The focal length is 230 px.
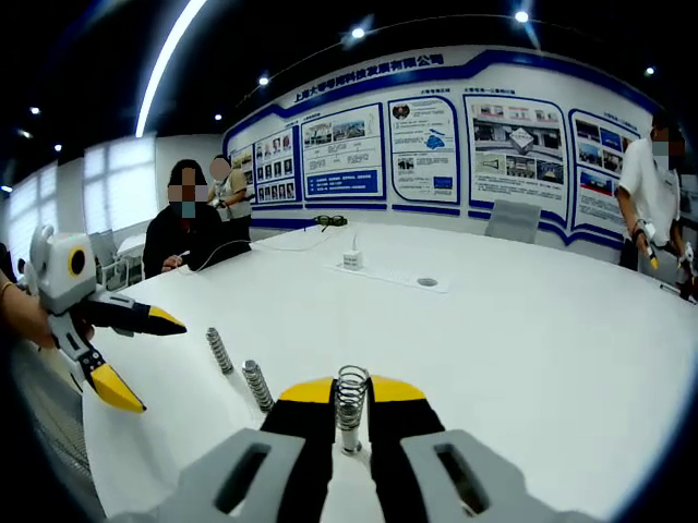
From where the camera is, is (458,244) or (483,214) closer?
(458,244)

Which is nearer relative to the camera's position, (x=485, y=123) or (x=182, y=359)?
(x=182, y=359)

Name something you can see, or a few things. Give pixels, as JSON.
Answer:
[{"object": "spring", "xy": [349, 393]}]

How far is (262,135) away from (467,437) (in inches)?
156.32

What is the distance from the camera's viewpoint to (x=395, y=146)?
2021 millimetres

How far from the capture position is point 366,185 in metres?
2.36

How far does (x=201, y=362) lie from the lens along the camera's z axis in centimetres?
22.5

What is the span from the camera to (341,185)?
254.2 centimetres

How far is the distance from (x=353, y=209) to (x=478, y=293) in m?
2.33

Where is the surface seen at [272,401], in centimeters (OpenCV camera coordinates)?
(-7.5, 12.2, 17.8)

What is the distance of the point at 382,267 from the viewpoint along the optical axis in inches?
20.56

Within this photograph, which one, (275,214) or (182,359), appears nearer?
(182,359)

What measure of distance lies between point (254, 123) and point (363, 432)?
4.21 metres

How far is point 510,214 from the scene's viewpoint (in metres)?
1.32

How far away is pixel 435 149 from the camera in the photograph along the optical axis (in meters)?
1.81

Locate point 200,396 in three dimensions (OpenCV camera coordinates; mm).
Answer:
(-161, 133, 174)

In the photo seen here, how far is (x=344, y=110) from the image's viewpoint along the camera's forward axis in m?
2.16

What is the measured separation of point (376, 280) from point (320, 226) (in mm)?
731
